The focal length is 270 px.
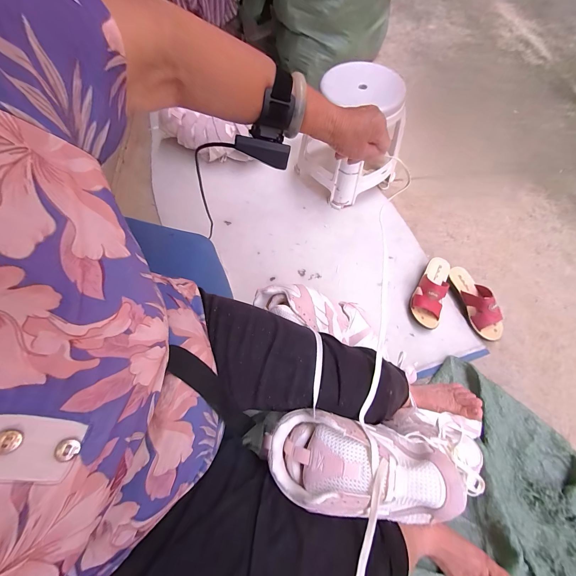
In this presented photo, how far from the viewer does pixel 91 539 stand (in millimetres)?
229

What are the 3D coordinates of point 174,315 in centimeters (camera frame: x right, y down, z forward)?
(-13.3, 3.2, 31.8)

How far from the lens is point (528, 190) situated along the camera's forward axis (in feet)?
3.295

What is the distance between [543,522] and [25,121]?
1.006 meters

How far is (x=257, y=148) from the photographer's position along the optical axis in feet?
1.109

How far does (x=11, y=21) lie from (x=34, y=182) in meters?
0.082

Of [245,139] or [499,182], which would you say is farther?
[499,182]

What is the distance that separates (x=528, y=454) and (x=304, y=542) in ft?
2.165

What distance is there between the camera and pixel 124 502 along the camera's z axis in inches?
9.45

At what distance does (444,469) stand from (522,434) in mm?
548

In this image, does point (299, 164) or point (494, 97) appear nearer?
point (299, 164)

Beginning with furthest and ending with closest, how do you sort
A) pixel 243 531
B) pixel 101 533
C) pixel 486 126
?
pixel 486 126
pixel 243 531
pixel 101 533

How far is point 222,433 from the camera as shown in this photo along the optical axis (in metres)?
0.345

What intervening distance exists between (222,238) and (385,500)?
0.804 meters

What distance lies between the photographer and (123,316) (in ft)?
0.648

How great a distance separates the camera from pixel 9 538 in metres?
0.144

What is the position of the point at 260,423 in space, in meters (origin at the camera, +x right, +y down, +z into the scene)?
(-0.062, 0.307, 0.612)

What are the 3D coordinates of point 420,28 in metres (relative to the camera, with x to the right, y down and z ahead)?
(0.760, -1.484, 1.541)

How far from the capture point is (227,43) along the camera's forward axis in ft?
0.871

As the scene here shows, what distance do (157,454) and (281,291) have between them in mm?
352

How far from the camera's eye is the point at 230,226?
3.106 ft

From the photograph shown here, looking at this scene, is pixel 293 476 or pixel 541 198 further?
pixel 541 198

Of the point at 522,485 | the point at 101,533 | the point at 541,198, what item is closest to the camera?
the point at 101,533
